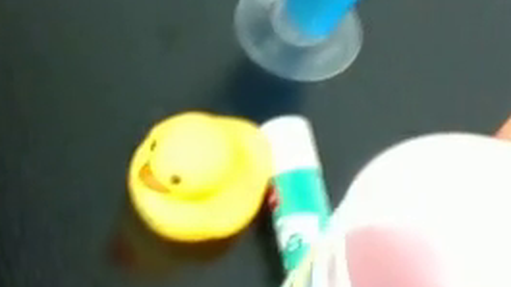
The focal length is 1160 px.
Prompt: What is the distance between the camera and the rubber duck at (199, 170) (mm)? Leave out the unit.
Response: 390

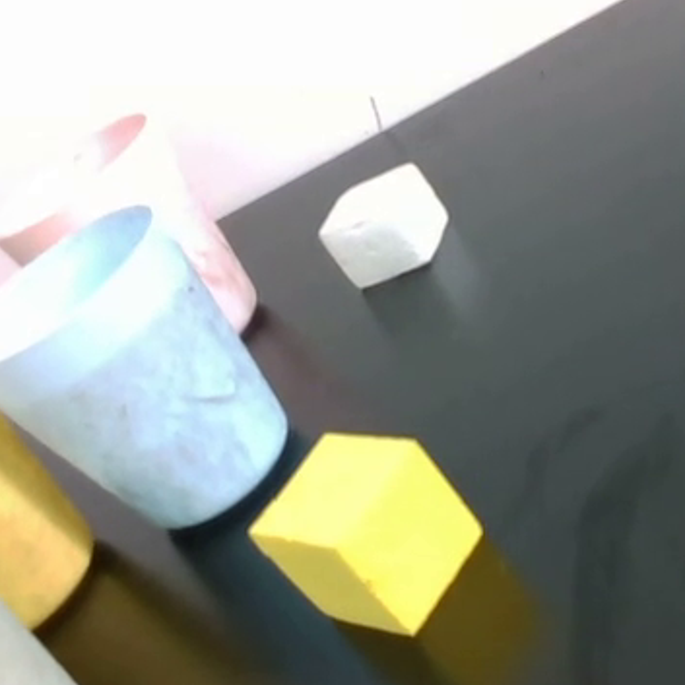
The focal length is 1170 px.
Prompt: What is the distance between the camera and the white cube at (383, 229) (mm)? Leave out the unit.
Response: 394

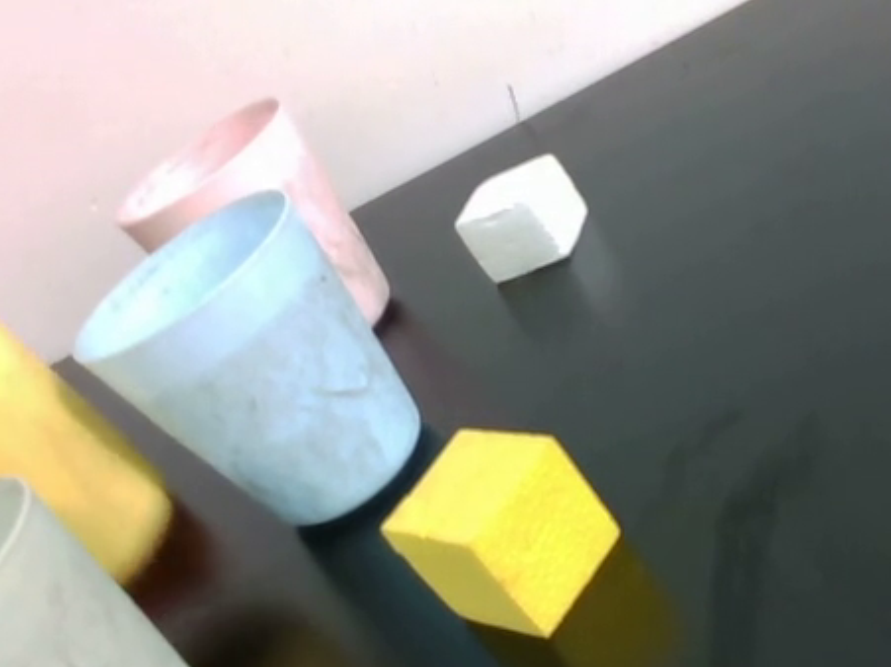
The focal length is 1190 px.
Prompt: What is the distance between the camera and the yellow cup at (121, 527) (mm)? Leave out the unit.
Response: 359

